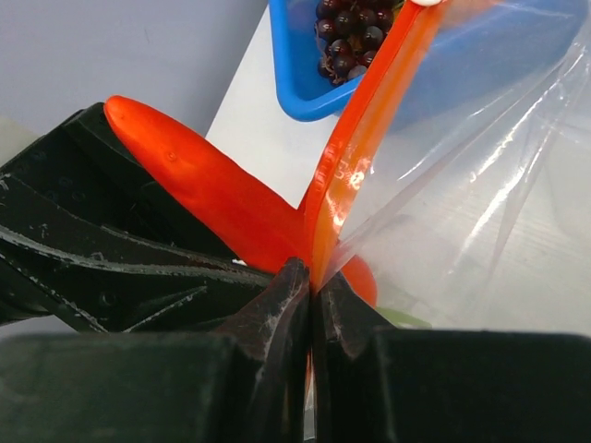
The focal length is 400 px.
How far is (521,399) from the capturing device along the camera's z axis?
0.098ft

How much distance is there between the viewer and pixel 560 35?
0.317 metres

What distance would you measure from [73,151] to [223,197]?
8.8 centimetres

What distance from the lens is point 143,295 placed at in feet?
0.546

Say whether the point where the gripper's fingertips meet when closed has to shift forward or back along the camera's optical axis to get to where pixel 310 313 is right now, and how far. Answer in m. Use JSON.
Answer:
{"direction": "back", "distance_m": 0.038}

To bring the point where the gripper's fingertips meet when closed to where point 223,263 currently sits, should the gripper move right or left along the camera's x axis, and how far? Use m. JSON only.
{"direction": "left", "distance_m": 0.036}

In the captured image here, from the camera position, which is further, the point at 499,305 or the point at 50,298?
the point at 499,305

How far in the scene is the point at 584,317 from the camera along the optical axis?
28.4 cm

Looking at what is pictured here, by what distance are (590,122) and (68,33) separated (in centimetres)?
55.8

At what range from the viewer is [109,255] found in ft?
0.527

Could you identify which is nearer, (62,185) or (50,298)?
(50,298)

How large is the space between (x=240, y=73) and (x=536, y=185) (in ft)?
1.450

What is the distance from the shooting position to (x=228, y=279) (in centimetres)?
16.1

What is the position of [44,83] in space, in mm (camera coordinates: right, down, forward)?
(-300, -166, 491)

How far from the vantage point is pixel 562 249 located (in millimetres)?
302

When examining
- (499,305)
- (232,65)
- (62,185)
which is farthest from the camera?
(232,65)

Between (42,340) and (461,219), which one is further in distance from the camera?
(461,219)

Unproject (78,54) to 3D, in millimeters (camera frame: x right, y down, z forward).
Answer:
(-266, -205, 500)

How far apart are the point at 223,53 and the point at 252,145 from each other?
0.177 meters

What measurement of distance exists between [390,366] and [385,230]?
0.325 meters

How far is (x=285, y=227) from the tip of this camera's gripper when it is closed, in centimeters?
2.4

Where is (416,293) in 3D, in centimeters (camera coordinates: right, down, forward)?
(10.5, 6.2, 33.7)

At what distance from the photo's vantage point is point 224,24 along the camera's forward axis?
599 millimetres

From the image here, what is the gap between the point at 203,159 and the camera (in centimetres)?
15.5

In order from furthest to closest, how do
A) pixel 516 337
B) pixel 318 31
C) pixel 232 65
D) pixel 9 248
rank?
pixel 232 65, pixel 318 31, pixel 9 248, pixel 516 337

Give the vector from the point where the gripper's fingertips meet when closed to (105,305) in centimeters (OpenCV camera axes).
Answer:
(-8.3, 1.6, 1.6)

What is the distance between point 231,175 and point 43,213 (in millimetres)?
75
